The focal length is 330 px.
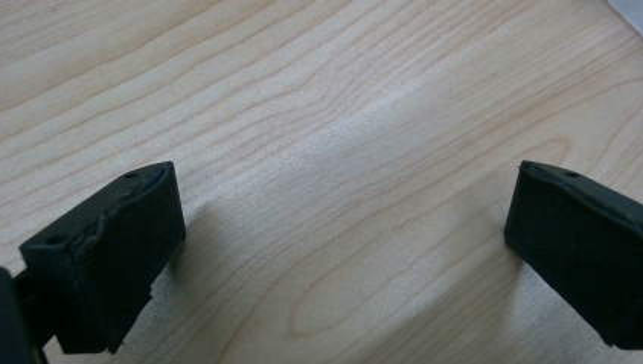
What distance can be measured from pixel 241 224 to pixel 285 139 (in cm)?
3.0

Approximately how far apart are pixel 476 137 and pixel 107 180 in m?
0.12

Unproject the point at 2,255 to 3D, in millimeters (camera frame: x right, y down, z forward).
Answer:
(-89, 20, 92)

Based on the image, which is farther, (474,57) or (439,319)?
(474,57)

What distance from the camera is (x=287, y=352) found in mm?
83

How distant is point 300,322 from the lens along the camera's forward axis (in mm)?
86

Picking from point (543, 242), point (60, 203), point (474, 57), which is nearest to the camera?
point (543, 242)

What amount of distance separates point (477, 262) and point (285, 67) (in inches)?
3.48

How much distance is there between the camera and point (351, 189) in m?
0.10

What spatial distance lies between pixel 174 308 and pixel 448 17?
13.8cm

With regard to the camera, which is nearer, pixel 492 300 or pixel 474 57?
pixel 492 300

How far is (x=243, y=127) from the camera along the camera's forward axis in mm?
108

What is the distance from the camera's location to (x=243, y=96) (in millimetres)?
112

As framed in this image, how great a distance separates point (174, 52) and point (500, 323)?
13.5 centimetres

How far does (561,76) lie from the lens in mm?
117

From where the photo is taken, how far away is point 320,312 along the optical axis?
87mm

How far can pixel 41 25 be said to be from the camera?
0.12 metres

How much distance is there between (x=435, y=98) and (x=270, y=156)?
0.195ft

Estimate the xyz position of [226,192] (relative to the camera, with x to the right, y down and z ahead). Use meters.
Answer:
(-0.029, 0.003, 0.099)

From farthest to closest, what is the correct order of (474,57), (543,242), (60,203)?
1. (474,57)
2. (60,203)
3. (543,242)

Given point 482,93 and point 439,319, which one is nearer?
point 439,319

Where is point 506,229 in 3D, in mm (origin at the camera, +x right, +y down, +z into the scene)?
(52, 13, 93)

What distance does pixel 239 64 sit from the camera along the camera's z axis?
118 mm
